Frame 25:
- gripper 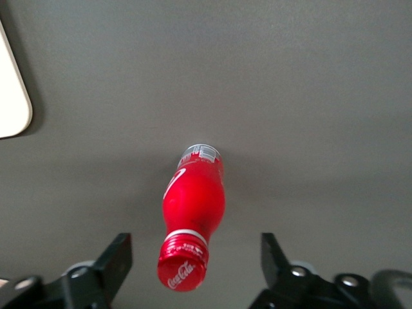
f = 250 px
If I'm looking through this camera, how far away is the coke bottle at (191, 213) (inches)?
6.2
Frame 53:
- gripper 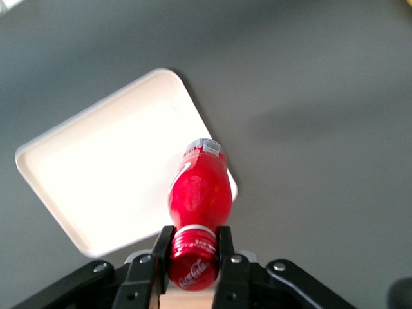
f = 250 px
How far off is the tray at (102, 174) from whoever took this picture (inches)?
18.1
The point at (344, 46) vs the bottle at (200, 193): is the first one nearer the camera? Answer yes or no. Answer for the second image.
No.
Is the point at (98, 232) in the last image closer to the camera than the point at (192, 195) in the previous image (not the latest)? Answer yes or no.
No.
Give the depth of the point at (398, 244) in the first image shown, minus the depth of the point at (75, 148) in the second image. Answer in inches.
-4.6
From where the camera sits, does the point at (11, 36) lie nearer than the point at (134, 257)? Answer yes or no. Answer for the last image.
No.
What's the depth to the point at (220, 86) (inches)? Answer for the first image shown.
10.7
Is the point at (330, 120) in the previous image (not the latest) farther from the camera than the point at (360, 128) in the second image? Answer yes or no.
No.
